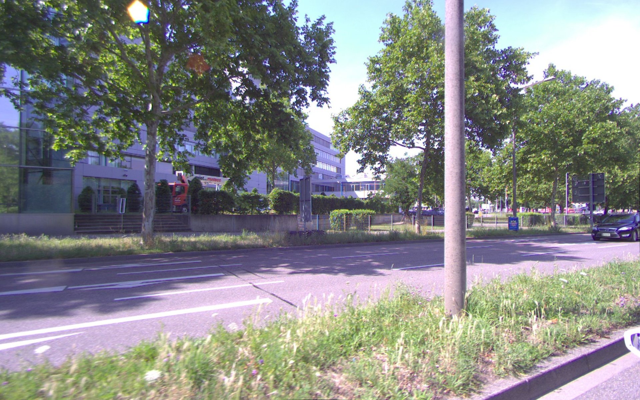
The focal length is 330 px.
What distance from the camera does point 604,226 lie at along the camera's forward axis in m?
18.5

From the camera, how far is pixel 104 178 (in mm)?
38872

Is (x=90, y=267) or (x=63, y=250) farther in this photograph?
(x=63, y=250)

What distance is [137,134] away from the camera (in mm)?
15151

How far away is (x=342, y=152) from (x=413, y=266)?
1275 centimetres

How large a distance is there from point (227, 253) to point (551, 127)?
25.8 m

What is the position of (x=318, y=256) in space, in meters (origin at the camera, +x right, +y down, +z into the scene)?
(-0.13, 1.70, 10.75)

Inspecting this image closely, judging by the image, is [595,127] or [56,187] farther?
[595,127]

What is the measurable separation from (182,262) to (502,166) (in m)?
27.7

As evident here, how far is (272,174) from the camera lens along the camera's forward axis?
39.7 meters

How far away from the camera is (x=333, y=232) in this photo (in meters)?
15.8

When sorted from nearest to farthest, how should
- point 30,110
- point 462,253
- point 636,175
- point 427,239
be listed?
point 462,253 < point 30,110 < point 427,239 < point 636,175

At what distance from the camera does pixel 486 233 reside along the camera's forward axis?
20.4 metres

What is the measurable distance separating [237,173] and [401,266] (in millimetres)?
9740

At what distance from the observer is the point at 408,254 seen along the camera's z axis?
1123 centimetres

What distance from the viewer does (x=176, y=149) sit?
16431mm

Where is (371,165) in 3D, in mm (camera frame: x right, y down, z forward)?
(3247, -2314, 21645)

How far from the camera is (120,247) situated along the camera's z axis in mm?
11433

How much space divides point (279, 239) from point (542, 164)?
28859 mm

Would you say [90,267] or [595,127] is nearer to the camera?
[90,267]

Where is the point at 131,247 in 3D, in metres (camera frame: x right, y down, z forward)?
(-6.66, 1.51, 11.47)

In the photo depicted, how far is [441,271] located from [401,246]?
613cm

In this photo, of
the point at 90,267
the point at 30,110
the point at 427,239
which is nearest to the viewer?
the point at 90,267
